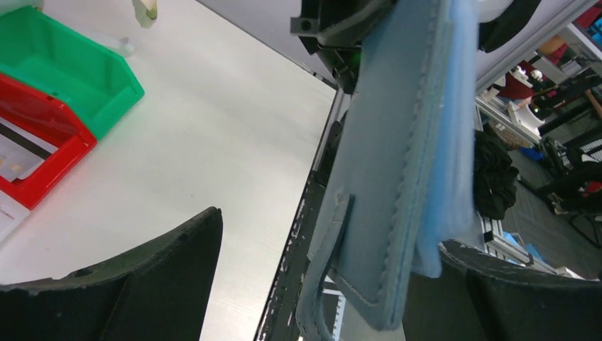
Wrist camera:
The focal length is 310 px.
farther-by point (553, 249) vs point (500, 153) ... 189.4 centimeters
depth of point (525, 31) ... 68.5 centimeters
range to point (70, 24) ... 53.8 centimeters
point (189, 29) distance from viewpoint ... 67.7 centimeters
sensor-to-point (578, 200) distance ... 335.1 centimeters
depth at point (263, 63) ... 74.2 centimeters
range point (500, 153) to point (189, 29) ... 86.5 centimeters
